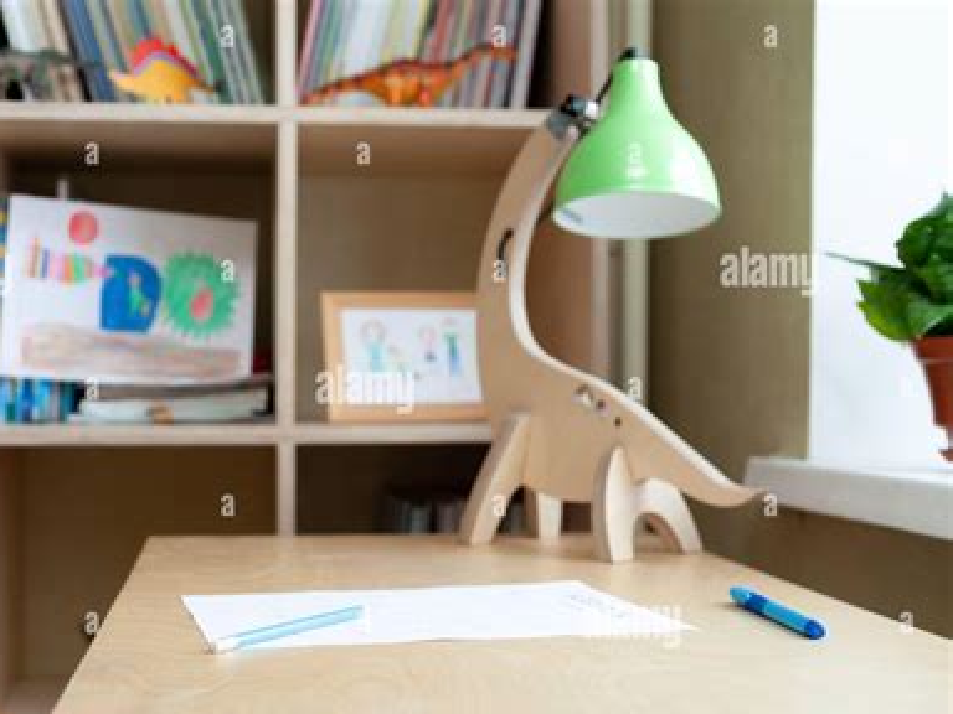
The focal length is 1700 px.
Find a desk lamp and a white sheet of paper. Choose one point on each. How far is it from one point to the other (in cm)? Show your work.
Desk lamp: pixel (562, 397), depth ≈ 154.2 cm
White sheet of paper: pixel (430, 616), depth ≈ 120.6 cm
Offset in the image plane ≈ 20.9 cm
Depth offset = 154.2 - 120.6 = 33.6 cm
Straight-line distance = sqrt(offset in the image plane^2 + depth offset^2) = sqrt(20.9^2 + 33.6^2) = 39.6 cm
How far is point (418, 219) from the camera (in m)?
2.062
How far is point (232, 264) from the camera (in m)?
1.884
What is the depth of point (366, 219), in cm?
205.6
